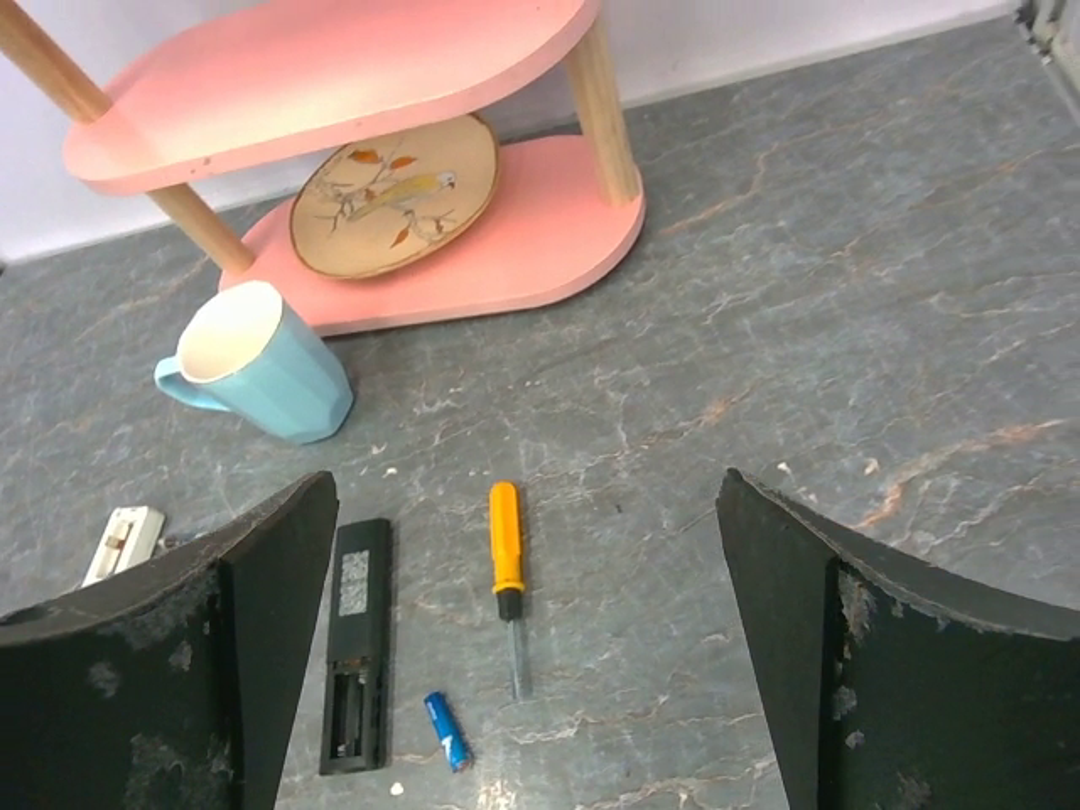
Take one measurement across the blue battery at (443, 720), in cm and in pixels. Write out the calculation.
Actual span ~ 4.4 cm
Edges: (432, 692), (463, 769)
Apparent span = sqrt((463 - 432)**2 + (769 - 692)**2) = 83 px
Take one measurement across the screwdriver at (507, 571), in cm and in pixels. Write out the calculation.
Actual span ~ 12.9 cm
Edges: (503, 481), (514, 697)
Apparent span = sqrt((514 - 503)**2 + (697 - 481)**2) = 216 px
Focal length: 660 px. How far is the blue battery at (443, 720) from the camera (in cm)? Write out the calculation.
Depth = focal length * actual span / apparent span = 660 * 4.4 / 83 = 35.0 cm
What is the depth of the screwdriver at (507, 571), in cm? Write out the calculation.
Depth = focal length * actual span / apparent span = 660 * 12.9 / 216 = 39.4 cm
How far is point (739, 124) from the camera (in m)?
0.552
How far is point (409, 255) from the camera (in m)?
0.521
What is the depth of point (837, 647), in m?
0.090
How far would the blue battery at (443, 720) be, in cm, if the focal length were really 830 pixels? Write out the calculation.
Depth = focal length * actual span / apparent span = 830 * 4.4 / 83 = 44.0 cm
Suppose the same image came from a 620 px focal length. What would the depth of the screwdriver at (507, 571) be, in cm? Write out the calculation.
Depth = focal length * actual span / apparent span = 620 * 12.9 / 216 = 37.0 cm
